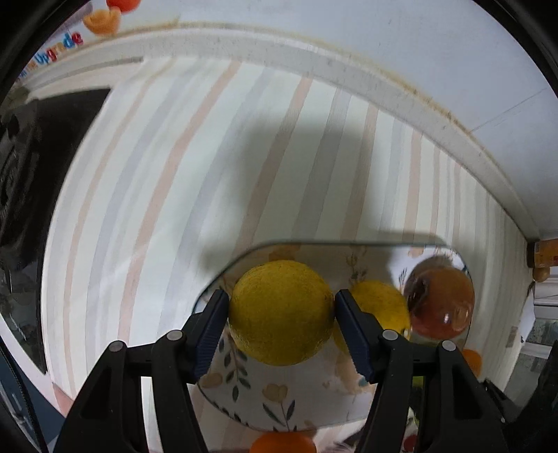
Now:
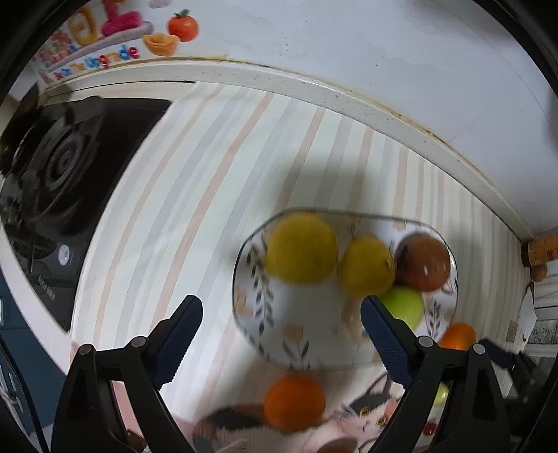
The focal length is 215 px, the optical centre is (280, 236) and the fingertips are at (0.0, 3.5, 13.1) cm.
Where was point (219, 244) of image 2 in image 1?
[170, 285]
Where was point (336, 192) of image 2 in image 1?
[328, 205]
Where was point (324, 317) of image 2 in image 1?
[313, 372]
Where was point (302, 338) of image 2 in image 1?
[286, 398]
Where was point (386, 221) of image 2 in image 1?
[400, 248]
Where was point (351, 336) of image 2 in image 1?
[346, 387]
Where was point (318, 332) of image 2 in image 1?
[305, 391]
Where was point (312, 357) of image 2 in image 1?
[299, 419]
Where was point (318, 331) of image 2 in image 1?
[305, 389]
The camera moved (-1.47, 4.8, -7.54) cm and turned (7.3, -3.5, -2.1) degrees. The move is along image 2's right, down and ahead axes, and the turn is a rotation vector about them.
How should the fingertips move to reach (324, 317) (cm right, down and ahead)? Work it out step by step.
In image 1: (313, 372)
Lens distortion: too large to triangulate
Estimated depth ≈ 20.9 cm
Right of the camera ≈ 4.6 cm
Down from the camera ≈ 8.4 cm
Offset = (right, down, depth) - fingertips = (4.6, 8.4, 20.9) - (0.0, 3.5, 13.1) = (4.6, 4.9, 7.8) cm
Between the fingers? no
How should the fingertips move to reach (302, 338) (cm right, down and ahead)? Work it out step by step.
In image 1: (286, 398)
Lens distortion: too large to triangulate
Estimated depth ≈ 20.0 cm
Right of the camera ≈ 2.2 cm
Down from the camera ≈ 10.4 cm
Offset = (right, down, depth) - fingertips = (2.2, 10.4, 20.0) - (0.0, 3.5, 13.1) = (2.2, 6.9, 6.9) cm
Between the fingers? no
